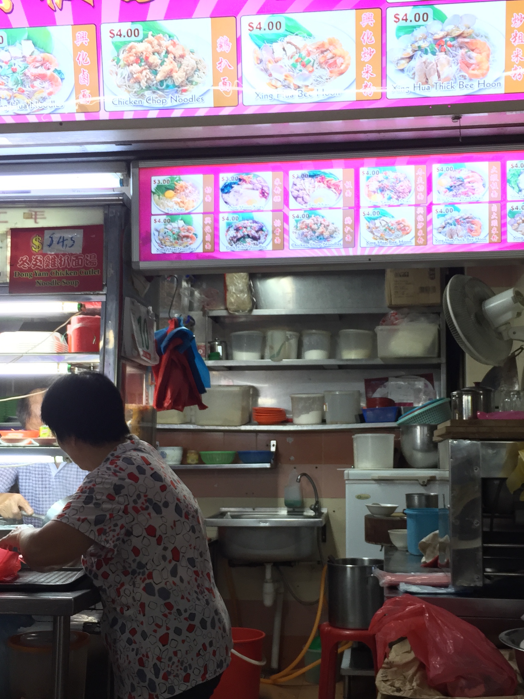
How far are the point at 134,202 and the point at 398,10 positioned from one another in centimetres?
123

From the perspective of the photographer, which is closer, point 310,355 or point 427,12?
point 427,12

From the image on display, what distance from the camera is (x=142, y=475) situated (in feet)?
7.41

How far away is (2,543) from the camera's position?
7.63ft

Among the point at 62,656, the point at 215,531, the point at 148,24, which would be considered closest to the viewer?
the point at 62,656

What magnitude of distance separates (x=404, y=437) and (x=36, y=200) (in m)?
3.23

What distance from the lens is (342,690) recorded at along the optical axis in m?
4.85

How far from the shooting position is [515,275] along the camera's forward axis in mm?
4839

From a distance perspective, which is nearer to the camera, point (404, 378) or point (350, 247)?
point (350, 247)

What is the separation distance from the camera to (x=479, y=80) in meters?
2.38

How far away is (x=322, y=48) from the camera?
2.46m

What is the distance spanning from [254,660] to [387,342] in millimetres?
2536

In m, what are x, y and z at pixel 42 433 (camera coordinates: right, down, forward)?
(-1.05, 0.40, 3.49)

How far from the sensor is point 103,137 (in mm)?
2638

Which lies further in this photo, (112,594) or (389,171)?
(389,171)

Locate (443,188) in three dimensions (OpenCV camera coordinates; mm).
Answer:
(694, -613, 2795)

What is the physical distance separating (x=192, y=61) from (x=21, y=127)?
25.3 inches

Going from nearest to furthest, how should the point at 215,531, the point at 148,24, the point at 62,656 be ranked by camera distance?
the point at 62,656 → the point at 148,24 → the point at 215,531

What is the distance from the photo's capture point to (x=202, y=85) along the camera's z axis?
2.51m

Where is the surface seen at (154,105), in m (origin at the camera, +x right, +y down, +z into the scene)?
(-0.37, -0.83, 2.53)

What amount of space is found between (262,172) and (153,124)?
559mm

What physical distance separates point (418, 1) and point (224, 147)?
909mm

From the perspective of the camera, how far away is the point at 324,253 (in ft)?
9.30
